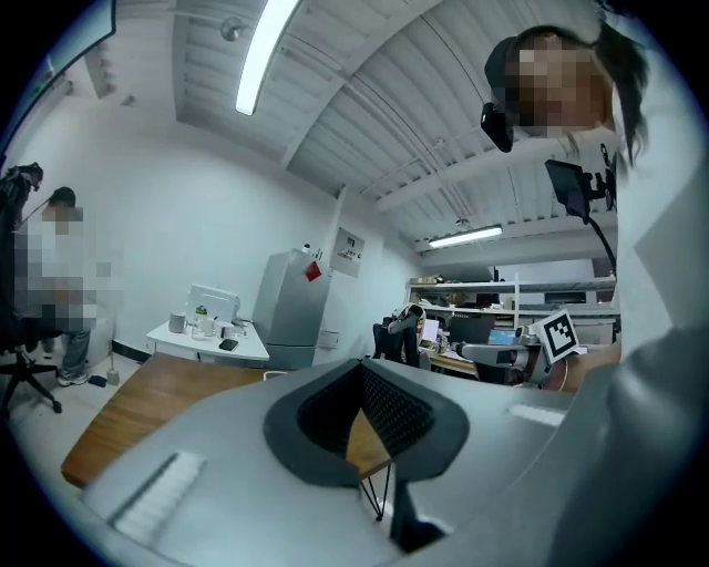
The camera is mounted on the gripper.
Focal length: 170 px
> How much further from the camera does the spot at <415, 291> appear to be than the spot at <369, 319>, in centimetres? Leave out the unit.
89
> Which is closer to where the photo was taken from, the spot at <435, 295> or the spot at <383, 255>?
spot at <383, 255>
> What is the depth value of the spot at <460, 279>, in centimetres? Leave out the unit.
405
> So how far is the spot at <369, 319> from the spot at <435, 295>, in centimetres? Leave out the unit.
183
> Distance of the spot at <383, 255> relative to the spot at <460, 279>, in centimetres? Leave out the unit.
255
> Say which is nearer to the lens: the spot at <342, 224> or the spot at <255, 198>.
spot at <255, 198>
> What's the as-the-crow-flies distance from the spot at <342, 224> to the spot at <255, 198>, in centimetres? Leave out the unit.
117
